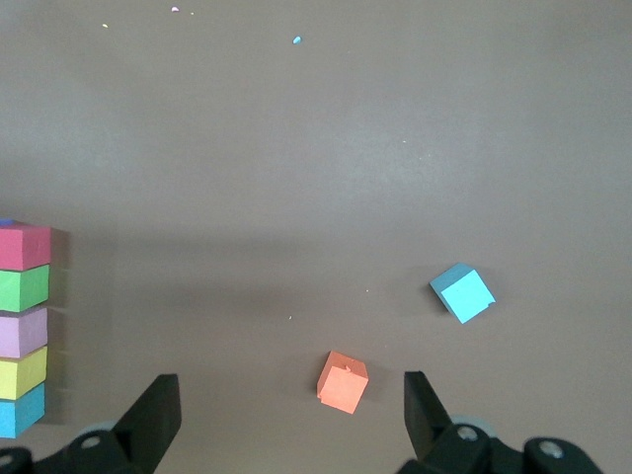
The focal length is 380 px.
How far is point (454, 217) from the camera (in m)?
0.596
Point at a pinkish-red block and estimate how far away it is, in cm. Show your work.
Location: (25, 244)
Edge pixels: (25, 224), (25, 269)
Size in pixels = 269 - 224 = 45 px
Physical size ≈ 6.7 cm
Depth = focal length × physical size / size in pixels = 380 × 6.7 / 45 = 56.6 cm
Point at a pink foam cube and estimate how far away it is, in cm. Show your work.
Location: (23, 330)
Edge pixels: (23, 311), (23, 355)
Size in pixels = 355 - 311 = 44 px
Physical size ≈ 6.9 cm
Depth = focal length × physical size / size in pixels = 380 × 6.9 / 44 = 59.6 cm
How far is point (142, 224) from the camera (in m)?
0.604
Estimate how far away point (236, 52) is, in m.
0.570
